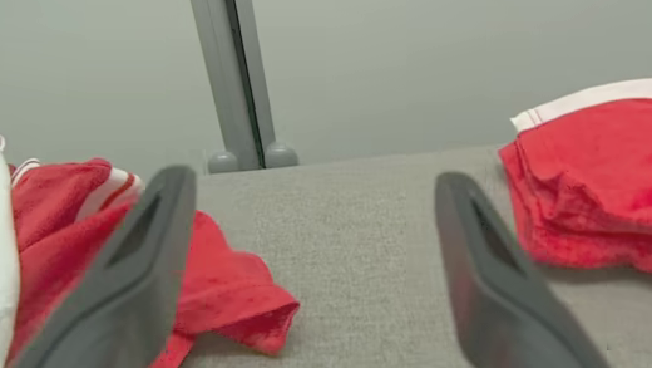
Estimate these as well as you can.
Is point x=187, y=157 more distant from the camera than 170 centimeters?
no
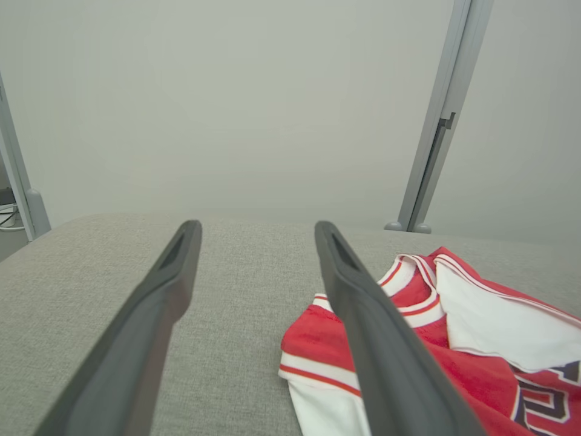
Is point x=126, y=316 more distant from the camera than 3 centimeters?
yes
